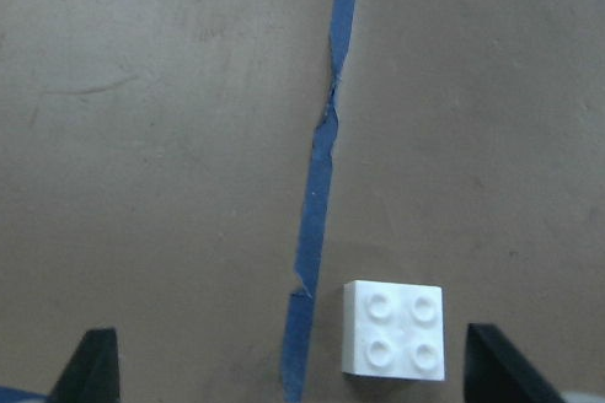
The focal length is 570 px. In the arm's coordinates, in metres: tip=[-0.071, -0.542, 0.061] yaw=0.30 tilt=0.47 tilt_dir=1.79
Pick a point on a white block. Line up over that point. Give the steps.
White block: pixel (392, 320)
Going straight down, the gripper lands at: (273, 347)
Offset right in the picture ≈ 0.041 m
Offset up in the picture ≈ 0.007 m
Picture right, in the arm's axes = (cos(yaw), sin(yaw)) = (cos(0.30), sin(0.30)) = (0.955, 0.296)
Picture up, in the arm's axes = (-sin(yaw), cos(yaw)) = (-0.296, 0.955)
Move = offset right · picture right + offset up · picture up = 0.041 · (0.955, 0.296) + 0.007 · (-0.296, 0.955) = (0.037, 0.019) m
Target = tip + move = (-0.071, -0.542) + (0.037, 0.019) = (-0.034, -0.523) m
Length of the move = √(0.037² + 0.019²) = 0.042 m
Lined up to begin with (within 0.02 m)? 0.042 ≥ 0.02, so no
